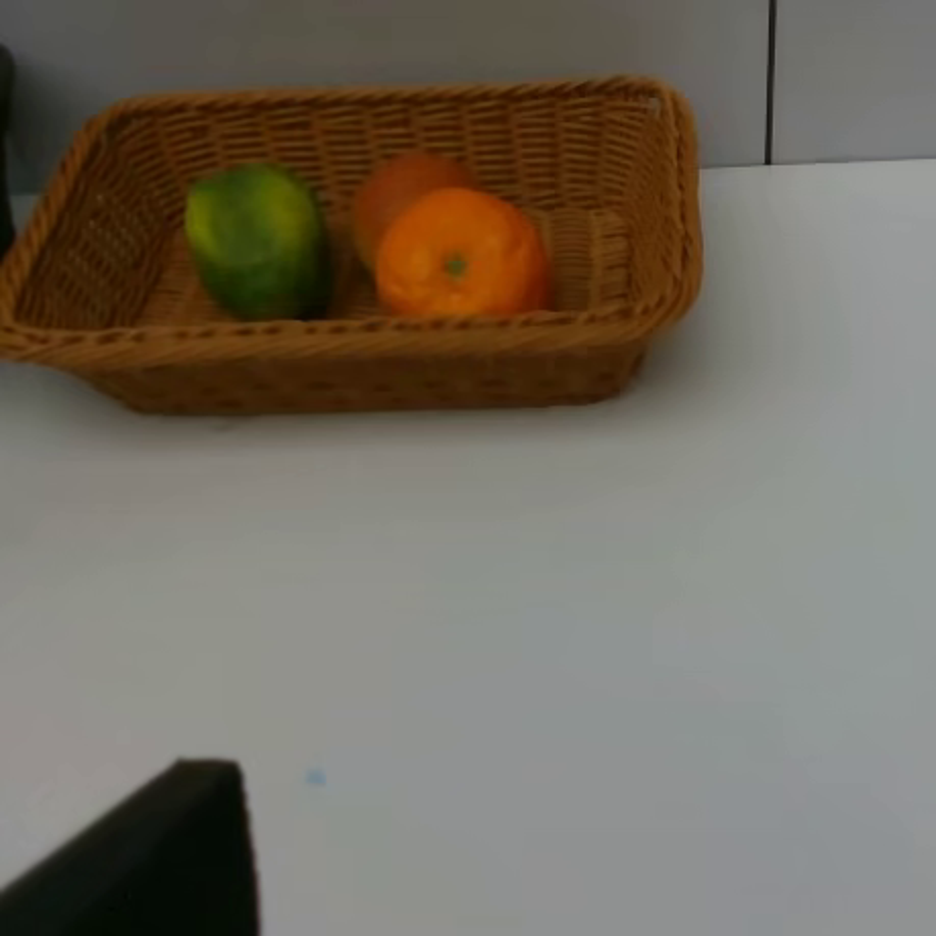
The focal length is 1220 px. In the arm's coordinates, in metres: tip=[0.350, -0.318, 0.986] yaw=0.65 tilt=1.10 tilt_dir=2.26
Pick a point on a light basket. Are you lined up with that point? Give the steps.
Light basket: at (370, 368)
Where the gripper would land, going straight down: below the image
Error right in the image ≈ -0.136 m
Error up in the image ≈ 0.320 m
Image right, in the arm's axes = (cos(yaw), sin(yaw)) = (cos(0.65), sin(0.65)) = (0.796, 0.605)
Image up, in the arm's axes = (-sin(yaw), cos(yaw)) = (-0.605, 0.796)
Move = error right * image right + error up * image up = -0.136 * (0.796, 0.605) + 0.320 * (-0.605, 0.796) = (-0.302, 0.172) m
New position = tip + move = (0.350, -0.318) + (-0.302, 0.172) = (0.048, -0.146) m
Length of the move = sqrt((-0.302)^2 + 0.172^2) = 0.348 m
Lined up (within 0.02 m)? 0.348 >= 0.02, so no
